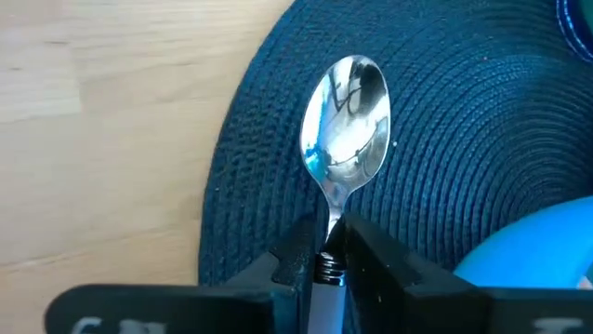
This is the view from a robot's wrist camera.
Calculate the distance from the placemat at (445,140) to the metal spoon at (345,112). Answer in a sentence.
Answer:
The placemat at (445,140) and the metal spoon at (345,112) sit about 2.5 inches from each other.
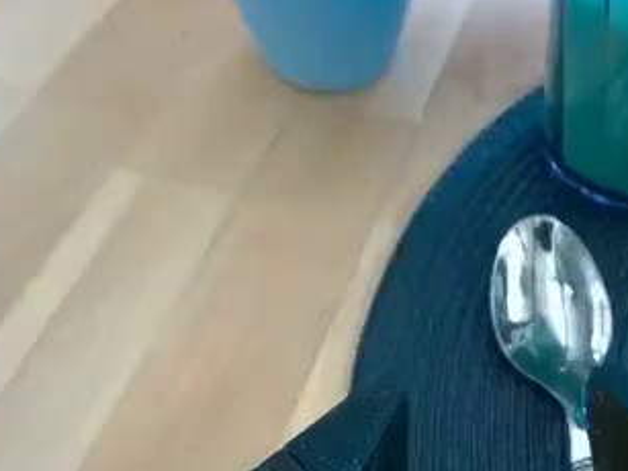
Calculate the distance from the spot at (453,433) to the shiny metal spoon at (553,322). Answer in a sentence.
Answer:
The spot at (453,433) and the shiny metal spoon at (553,322) sit about 1.6 inches from each other.
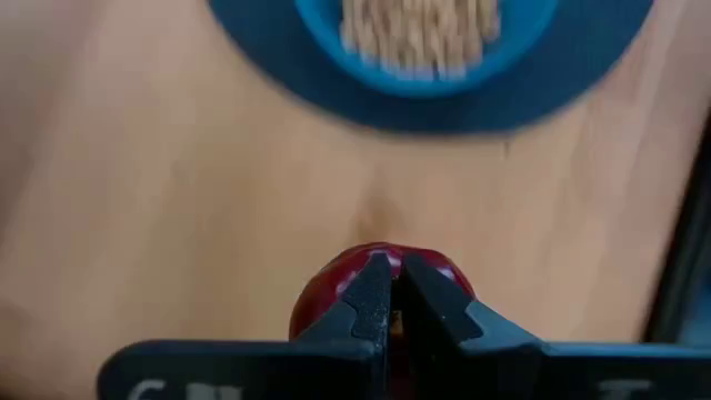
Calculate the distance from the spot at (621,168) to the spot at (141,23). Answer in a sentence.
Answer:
The spot at (621,168) and the spot at (141,23) sit about 15.3 inches from each other.
